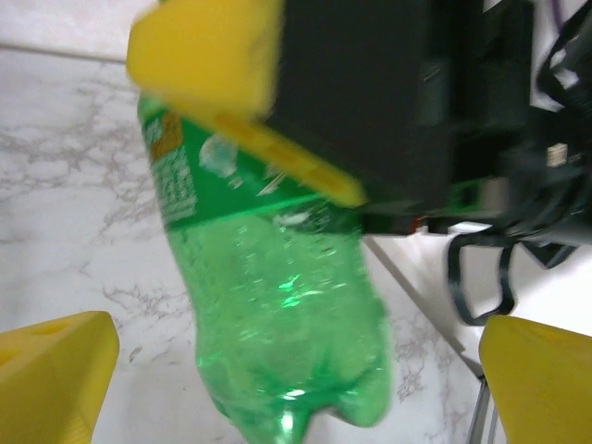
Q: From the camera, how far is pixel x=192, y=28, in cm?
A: Somewhere near 6.9 cm.
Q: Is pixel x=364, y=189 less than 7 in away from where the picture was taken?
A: Yes.
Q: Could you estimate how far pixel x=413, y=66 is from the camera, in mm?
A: Its depth is about 73 mm.
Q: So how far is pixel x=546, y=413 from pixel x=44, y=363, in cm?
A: Best guess: 10.0 cm.
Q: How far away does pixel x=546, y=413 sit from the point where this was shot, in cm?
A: Close to 7.1 cm.
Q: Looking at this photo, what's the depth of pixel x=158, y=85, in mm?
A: I'd say 72 mm.
